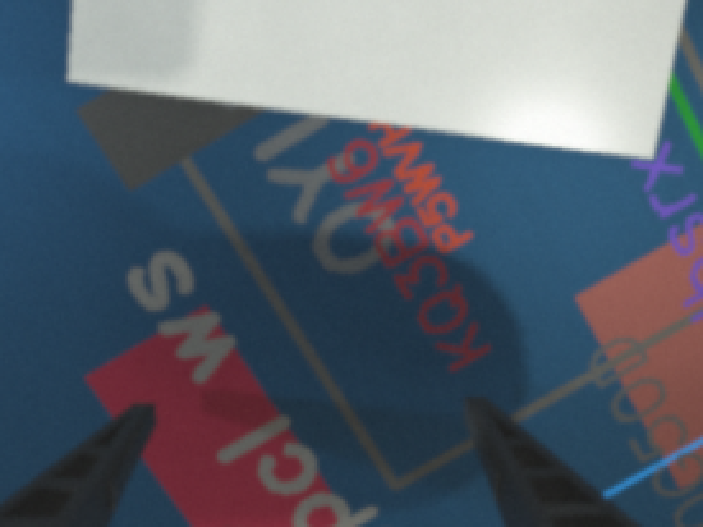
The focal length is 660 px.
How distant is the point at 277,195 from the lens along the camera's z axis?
11.8 cm

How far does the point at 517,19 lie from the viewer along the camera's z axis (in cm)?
10.6

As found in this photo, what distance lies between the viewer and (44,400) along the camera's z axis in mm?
127

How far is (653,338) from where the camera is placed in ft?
0.42

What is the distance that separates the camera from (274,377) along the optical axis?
0.417 ft

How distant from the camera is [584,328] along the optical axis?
127 mm
